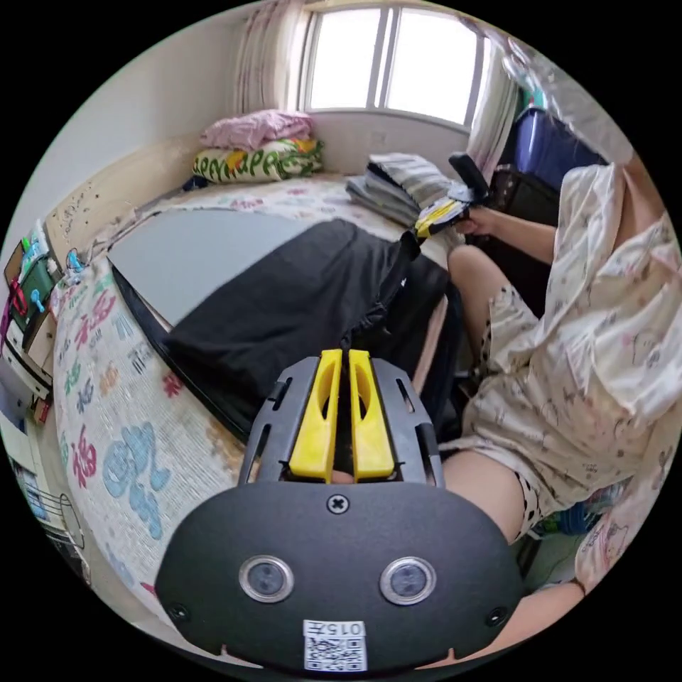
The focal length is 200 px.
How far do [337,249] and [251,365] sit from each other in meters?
0.374

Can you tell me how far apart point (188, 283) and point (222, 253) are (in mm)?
151

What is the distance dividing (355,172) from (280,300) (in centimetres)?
195.3

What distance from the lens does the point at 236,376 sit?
283 millimetres

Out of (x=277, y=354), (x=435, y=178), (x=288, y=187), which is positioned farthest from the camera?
(x=288, y=187)

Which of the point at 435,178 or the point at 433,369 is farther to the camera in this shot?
the point at 435,178

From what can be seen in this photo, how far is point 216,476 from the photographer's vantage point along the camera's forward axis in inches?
8.90

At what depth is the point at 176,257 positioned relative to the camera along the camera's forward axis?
50.9 centimetres

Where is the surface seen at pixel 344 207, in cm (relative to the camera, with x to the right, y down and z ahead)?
(0.0, -68.6, 83.2)

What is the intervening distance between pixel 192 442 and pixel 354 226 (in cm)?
71.8

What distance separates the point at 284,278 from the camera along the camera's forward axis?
16.40 inches

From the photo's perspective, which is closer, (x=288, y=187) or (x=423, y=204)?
(x=423, y=204)

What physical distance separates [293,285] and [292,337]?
13.7 centimetres

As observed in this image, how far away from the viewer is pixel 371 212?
81.1 centimetres

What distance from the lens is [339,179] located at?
1.361m

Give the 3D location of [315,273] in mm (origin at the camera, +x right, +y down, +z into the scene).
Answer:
(-68, -173, 444)

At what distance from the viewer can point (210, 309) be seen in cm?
34.7

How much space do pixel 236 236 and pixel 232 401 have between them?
0.598 meters

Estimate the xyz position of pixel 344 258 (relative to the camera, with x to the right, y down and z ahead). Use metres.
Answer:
(-0.002, -0.227, 0.478)

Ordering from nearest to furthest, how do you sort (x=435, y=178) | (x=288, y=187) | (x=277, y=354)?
(x=277, y=354), (x=435, y=178), (x=288, y=187)

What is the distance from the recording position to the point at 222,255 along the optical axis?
19.95 inches

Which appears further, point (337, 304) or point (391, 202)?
point (391, 202)

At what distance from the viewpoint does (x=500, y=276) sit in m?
0.532
